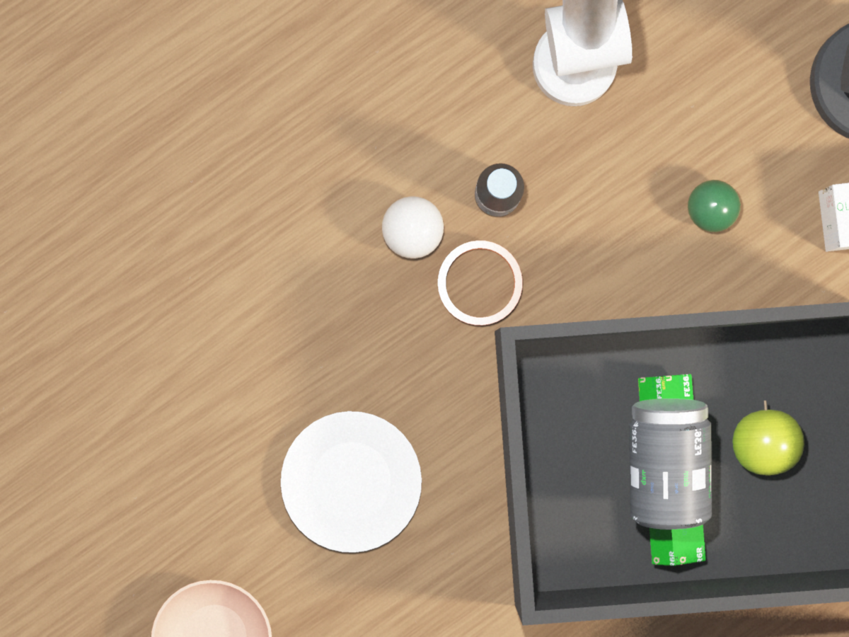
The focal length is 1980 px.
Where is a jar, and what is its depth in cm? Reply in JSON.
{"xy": [670, 463], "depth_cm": 201.5}
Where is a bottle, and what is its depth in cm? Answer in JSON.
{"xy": [499, 190], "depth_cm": 204.2}
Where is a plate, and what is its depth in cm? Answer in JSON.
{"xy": [351, 481], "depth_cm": 215.7}
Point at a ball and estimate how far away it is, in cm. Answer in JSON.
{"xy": [412, 227], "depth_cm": 210.2}
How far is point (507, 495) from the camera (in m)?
2.131
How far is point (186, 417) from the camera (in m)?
2.163
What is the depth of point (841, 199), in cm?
209.2
